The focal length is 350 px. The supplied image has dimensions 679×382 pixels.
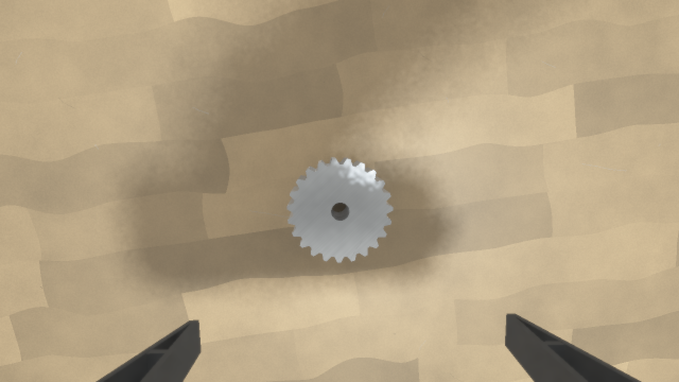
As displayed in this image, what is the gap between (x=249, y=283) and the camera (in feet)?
0.654

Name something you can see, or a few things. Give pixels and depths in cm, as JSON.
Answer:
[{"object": "gear", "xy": [344, 225], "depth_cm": 17.5}]

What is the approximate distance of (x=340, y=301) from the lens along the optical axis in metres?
0.203

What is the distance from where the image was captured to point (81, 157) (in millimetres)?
186

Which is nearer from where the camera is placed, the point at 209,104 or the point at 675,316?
the point at 209,104

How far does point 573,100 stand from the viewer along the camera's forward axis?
0.194 m

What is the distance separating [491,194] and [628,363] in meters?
0.142

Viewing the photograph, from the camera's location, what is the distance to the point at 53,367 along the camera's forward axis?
201mm

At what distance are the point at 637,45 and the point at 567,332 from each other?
0.555 ft

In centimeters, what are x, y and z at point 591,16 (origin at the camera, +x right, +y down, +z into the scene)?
(13.6, -9.4, 18.8)

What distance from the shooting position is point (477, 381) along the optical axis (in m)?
0.214

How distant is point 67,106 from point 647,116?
12.44 inches

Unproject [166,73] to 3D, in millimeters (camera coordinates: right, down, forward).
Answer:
(-90, -61, 182)

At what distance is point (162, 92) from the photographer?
18.4 cm

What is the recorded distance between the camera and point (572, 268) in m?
0.207

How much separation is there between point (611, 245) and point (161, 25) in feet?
0.915

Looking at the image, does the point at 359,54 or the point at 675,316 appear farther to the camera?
the point at 675,316
